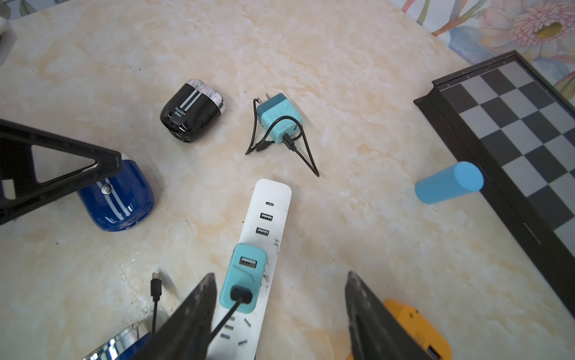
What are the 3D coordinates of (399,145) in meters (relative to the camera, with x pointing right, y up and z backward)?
(0.164, 0.036, -0.276)

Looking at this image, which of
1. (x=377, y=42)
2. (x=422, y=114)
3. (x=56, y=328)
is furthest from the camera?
(x=377, y=42)

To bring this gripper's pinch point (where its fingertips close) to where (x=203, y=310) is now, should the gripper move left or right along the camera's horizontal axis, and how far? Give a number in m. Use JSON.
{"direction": "left", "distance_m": 0.028}

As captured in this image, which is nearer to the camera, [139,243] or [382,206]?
[139,243]

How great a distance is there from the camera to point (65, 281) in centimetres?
19.5

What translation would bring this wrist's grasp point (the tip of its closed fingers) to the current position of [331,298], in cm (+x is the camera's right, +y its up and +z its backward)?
(5.2, -6.9, -11.1)

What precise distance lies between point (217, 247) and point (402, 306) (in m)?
0.19

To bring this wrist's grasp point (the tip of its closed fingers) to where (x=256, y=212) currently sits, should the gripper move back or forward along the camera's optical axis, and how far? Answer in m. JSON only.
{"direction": "forward", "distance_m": 0.112}

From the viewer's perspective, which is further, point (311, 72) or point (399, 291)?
point (311, 72)

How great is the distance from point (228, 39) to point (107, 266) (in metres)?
0.32

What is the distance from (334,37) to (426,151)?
0.23 meters

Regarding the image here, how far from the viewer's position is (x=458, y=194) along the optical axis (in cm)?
21.2

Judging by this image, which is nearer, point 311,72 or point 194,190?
point 194,190

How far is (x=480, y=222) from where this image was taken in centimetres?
24.6

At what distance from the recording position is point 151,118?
263 millimetres

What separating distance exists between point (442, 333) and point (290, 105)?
0.28m

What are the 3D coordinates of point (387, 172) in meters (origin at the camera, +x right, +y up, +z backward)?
(0.139, 0.000, -0.261)

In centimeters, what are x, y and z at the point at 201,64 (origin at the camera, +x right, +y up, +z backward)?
(-11.7, 15.0, -30.0)

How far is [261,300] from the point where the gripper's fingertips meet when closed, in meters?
0.12

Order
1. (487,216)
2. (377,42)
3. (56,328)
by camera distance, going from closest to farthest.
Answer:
(56,328) < (487,216) < (377,42)

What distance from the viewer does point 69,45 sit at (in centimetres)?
29.5

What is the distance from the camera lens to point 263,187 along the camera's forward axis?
0.22 meters

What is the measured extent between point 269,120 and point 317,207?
0.368ft

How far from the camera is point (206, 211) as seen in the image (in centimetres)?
22.7

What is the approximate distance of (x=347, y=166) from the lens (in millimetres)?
259

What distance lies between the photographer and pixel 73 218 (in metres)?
0.21

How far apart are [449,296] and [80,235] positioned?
395mm
